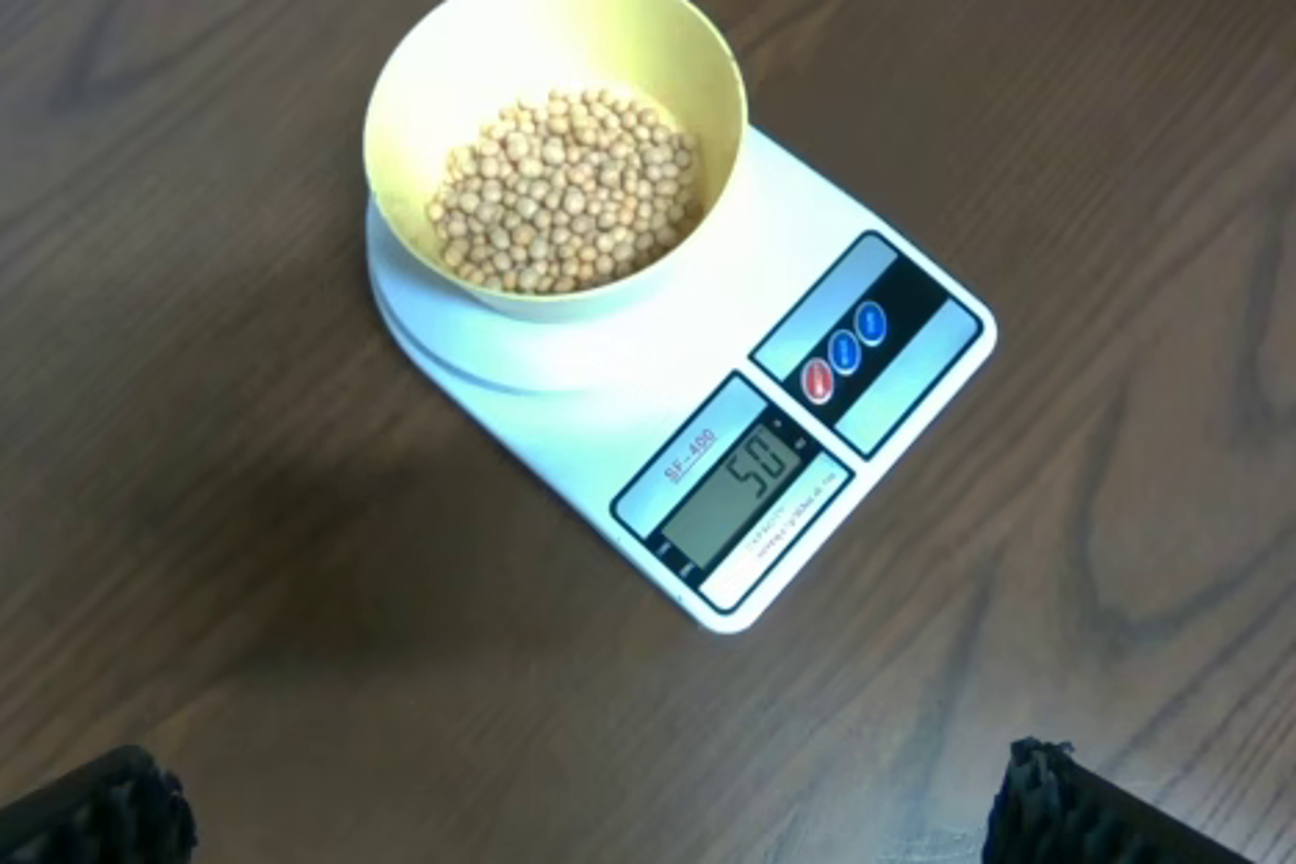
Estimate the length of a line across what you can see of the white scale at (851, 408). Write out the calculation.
True size ≈ 15.0 cm
Edge pixels: (525, 457), (791, 157)
Size in the image = √((791 - 525)² + (457 - 157)²) = 401 px
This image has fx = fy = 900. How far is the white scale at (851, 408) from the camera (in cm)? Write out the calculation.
Depth = focal length · true size / size in the image = 900 · 15.0 / 401 = 33.7 cm
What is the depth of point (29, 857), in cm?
7.6
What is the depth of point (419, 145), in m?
0.31
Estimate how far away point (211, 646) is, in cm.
33.0
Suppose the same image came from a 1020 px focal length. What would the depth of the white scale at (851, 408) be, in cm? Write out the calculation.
Depth = focal length · true size / size in the image = 1020 · 15.0 / 401 = 38.2 cm
